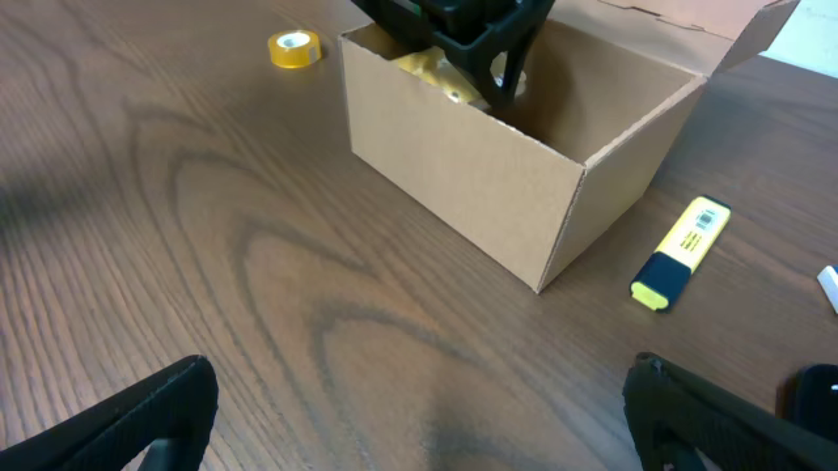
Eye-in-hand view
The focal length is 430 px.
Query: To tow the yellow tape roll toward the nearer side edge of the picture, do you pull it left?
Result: yes
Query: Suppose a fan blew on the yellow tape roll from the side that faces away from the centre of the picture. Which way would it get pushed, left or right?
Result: right
